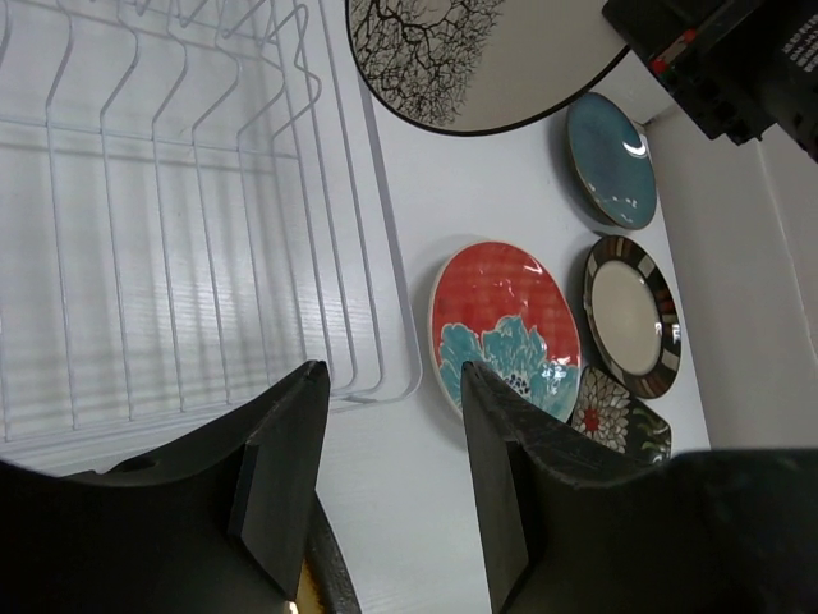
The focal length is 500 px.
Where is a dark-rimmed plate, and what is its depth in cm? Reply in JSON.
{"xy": [629, 303], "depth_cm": 69.2}
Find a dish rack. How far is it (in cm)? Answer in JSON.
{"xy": [200, 242], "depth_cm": 37.1}
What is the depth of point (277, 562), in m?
0.096
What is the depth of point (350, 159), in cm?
46.9
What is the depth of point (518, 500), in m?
0.074
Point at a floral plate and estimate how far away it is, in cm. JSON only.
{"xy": [499, 310], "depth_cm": 53.1}
